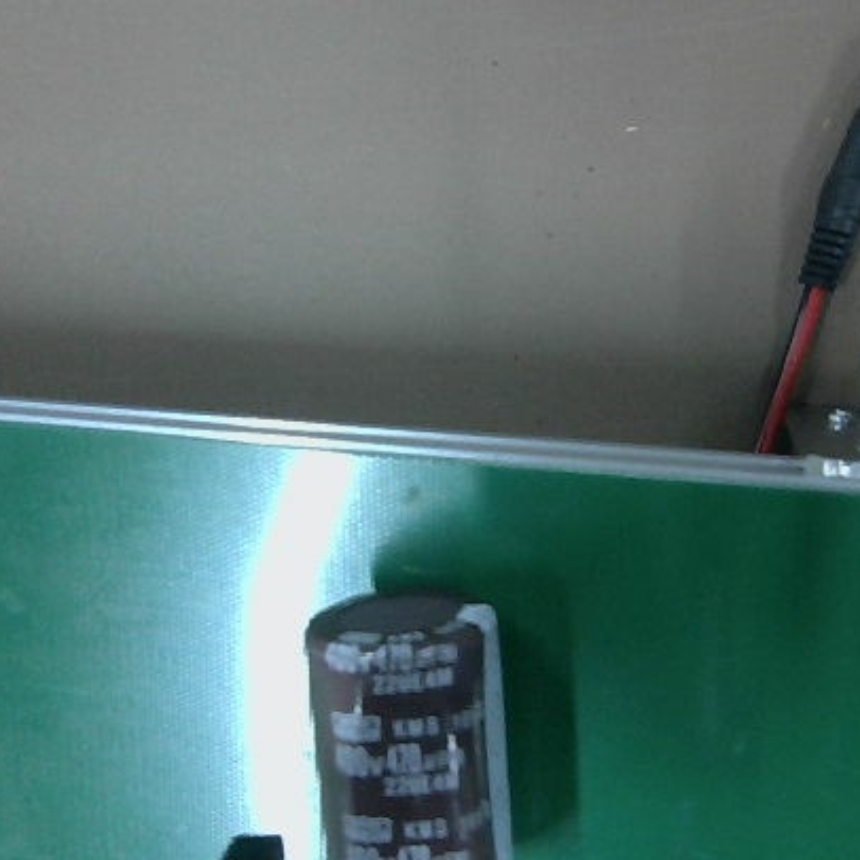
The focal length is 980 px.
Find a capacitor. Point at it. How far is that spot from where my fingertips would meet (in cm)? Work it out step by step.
Where the fingertips would meet: at (577, 848), depth ≈ 16.0 cm
Capacitor: at (405, 668), depth ≈ 14.8 cm
Forward = object depth - fingertip depth = 14.8 - 16.0 = -1.2 cm
Right of the fingertips ≈ -2.7 cm
Down from the fingertips ≈ -3.2 cm
Straight-line distance = √(forward² + right² + down²) = √((-1.2)² + (-2.7)² + (-3.2)²) = 4.4 cm
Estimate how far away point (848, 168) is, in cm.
19.8
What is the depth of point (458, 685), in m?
0.152
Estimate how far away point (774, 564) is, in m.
0.156
